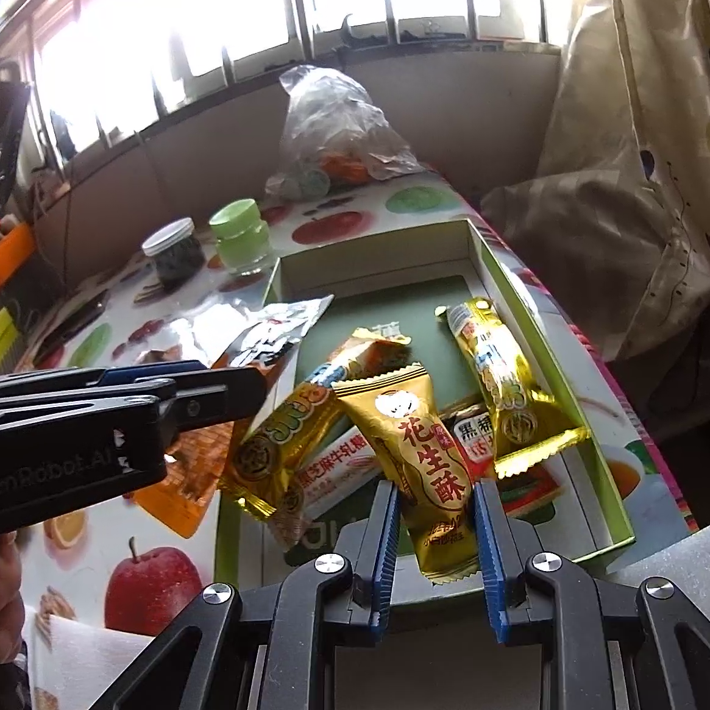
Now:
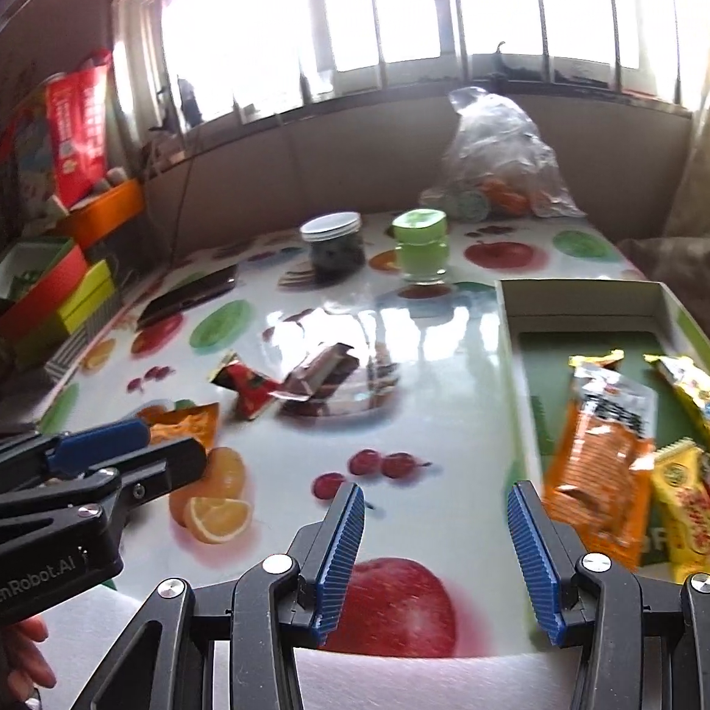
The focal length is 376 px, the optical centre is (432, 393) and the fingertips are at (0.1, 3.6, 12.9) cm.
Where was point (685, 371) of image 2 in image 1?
[467, 316]
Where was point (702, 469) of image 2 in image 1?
[464, 432]
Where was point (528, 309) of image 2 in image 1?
[325, 278]
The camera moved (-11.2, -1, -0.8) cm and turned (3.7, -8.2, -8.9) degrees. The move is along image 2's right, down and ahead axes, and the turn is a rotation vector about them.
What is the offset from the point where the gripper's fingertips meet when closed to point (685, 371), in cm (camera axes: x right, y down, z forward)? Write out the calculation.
Same point in image 1: (467, 316)
Lens distortion: too large to triangulate
Depth by eye ≈ 20.7 cm
Right of the camera ≈ 16.7 cm
Down from the camera ≈ -1.5 cm
From the fingertips = (right, down, depth) − fingertips = (16.7, -1.5, 20.7) − (0.1, 3.6, 12.9) = (16.6, -5.1, 7.8) cm
Is that point where the fingertips would close? no
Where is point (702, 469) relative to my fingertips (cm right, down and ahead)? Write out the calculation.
Same point in image 1: (464, 432)
Lens distortion: too large to triangulate
Depth by eye ≈ 15.9 cm
Right of the camera ≈ 14.3 cm
Down from the camera ≈ 4.0 cm
From the fingertips = (right, down, depth) − fingertips = (14.3, 4.0, 15.9) − (0.1, 3.6, 12.9) = (14.2, 0.4, 3.0) cm
Is that point where the fingertips would close? no
